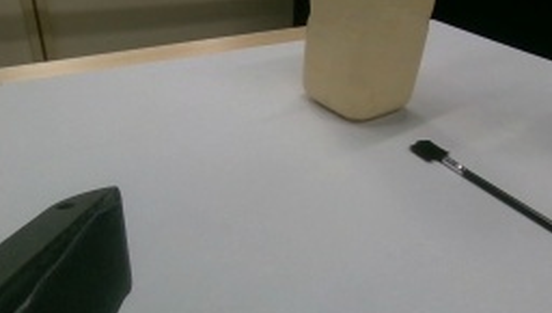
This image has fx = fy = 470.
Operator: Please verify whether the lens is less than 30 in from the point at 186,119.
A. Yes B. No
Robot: A.
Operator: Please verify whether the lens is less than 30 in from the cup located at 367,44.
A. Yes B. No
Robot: A.
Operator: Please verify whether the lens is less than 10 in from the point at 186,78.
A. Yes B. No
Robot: B.
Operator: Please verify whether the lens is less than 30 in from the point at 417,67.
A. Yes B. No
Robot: A.
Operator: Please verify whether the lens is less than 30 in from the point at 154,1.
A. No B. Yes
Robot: A.
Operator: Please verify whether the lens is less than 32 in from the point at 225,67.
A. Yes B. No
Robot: A.
